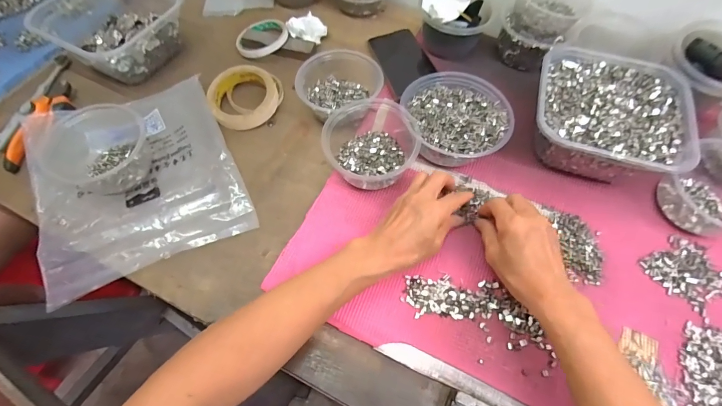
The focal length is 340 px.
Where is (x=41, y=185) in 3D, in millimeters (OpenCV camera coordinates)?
(-396, -21, 427)

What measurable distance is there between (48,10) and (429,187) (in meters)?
0.62

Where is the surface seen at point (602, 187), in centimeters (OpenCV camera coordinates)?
(30.8, -1.9, 44.1)

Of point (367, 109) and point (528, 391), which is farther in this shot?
point (367, 109)

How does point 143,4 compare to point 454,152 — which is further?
point 143,4

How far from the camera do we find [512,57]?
52.7 cm

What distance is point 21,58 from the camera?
0.54 meters

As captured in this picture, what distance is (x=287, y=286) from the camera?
32.0 centimetres

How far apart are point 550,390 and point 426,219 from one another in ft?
0.67

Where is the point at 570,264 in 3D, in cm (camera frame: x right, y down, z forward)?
(23.8, 7.0, 39.1)

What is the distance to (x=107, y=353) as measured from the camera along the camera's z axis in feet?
2.78

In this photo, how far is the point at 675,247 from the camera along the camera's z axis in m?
0.41

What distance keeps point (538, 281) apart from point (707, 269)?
24.1 centimetres

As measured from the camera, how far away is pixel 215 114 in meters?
0.48

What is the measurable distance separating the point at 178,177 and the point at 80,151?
13.8 centimetres

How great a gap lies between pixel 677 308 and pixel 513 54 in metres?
0.39

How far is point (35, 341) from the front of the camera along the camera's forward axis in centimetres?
57.6

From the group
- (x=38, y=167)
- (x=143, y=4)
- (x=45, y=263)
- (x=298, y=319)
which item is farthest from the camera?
(x=143, y=4)

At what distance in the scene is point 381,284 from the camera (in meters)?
0.39

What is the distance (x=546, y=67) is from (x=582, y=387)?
368 millimetres

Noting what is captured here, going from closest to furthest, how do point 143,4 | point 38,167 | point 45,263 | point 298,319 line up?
point 298,319 < point 45,263 < point 38,167 < point 143,4

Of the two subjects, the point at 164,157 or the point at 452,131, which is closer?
the point at 452,131

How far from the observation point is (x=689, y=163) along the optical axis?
37.6 centimetres
